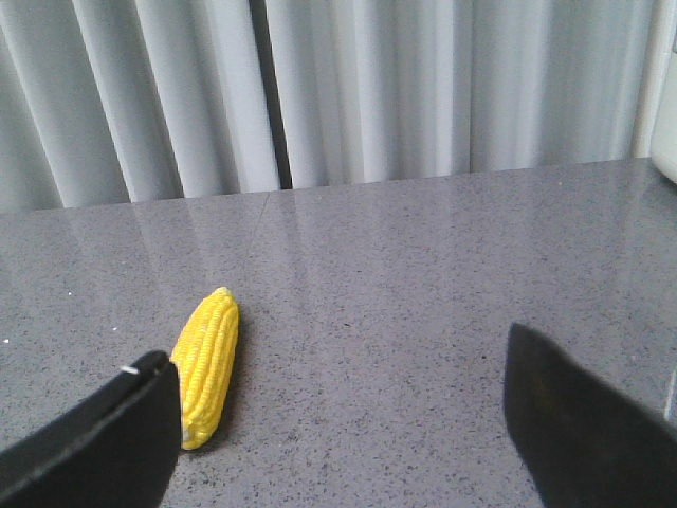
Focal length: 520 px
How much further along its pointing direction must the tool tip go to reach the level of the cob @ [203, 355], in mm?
243
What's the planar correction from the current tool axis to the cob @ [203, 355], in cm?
left by 10.5, then down by 14.9
